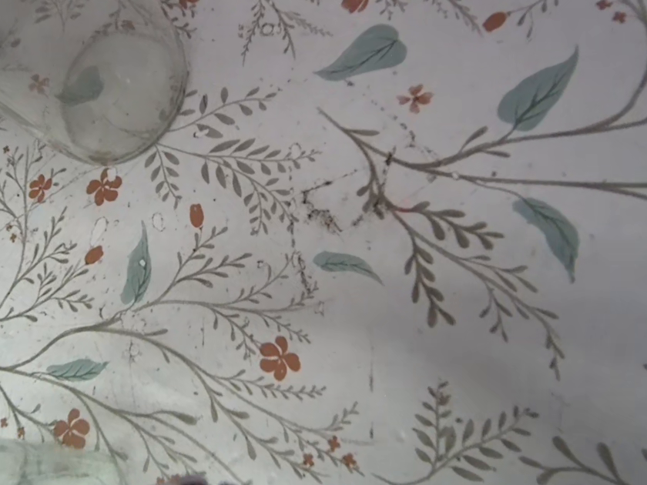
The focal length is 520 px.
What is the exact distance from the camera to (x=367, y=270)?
0.636 feet

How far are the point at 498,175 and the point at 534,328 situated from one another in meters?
0.05

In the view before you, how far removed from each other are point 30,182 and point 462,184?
191mm

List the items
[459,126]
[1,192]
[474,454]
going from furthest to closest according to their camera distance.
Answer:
[1,192] → [459,126] → [474,454]

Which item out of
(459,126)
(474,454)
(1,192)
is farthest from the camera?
(1,192)

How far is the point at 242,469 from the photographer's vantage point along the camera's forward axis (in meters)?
0.18

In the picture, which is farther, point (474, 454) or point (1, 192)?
point (1, 192)

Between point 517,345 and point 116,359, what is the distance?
144 millimetres

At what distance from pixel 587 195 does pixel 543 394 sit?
6.1cm

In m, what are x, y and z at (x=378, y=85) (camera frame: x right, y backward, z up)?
(0.019, -0.210, 0.057)

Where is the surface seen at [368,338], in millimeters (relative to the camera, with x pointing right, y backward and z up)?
(14, -188, -31)

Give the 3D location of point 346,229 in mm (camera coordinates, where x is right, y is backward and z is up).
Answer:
(7, -198, 5)

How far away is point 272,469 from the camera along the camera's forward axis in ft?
0.60

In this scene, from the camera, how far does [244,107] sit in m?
0.22

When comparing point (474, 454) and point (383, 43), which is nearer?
point (474, 454)

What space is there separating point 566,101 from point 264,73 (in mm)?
111

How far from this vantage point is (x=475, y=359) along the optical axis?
0.18m

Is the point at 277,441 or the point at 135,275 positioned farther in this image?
the point at 135,275

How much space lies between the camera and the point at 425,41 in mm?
212

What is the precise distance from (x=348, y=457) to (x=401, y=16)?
0.16m

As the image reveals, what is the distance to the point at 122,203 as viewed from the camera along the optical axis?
8.50 inches

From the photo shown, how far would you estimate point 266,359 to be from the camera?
0.19 m

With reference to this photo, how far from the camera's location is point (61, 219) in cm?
21.9
